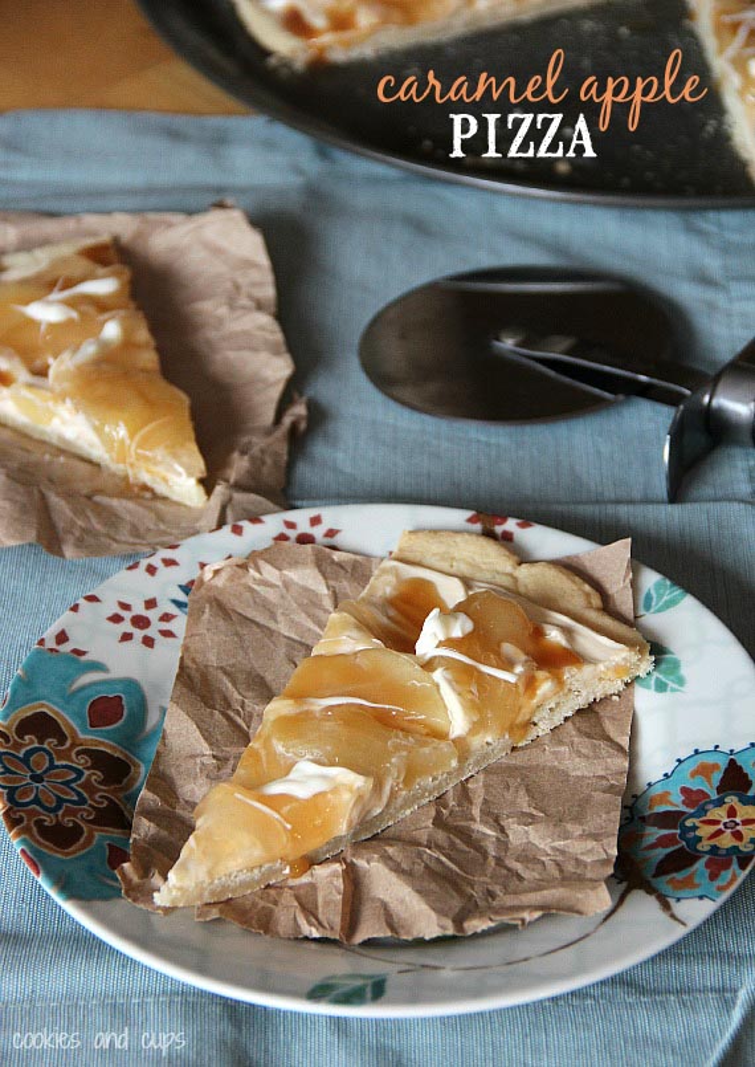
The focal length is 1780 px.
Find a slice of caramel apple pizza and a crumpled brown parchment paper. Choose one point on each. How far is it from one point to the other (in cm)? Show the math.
Slice of caramel apple pizza: at (405, 707), depth ≈ 46.7 cm
Crumpled brown parchment paper: at (433, 847), depth ≈ 44.7 cm
Offset in the image plane ≈ 3.4 cm
Depth offset = 46.7 − 44.7 = 2.0 cm
Total distance = √(offset in the image plane² + depth offset²) = √(3.4² + 2.0²) = 3.9 cm
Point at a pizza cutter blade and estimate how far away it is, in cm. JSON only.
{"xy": [493, 306], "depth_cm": 64.1}
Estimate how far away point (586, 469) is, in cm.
59.0
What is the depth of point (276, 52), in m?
0.757
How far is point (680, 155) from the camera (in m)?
0.673
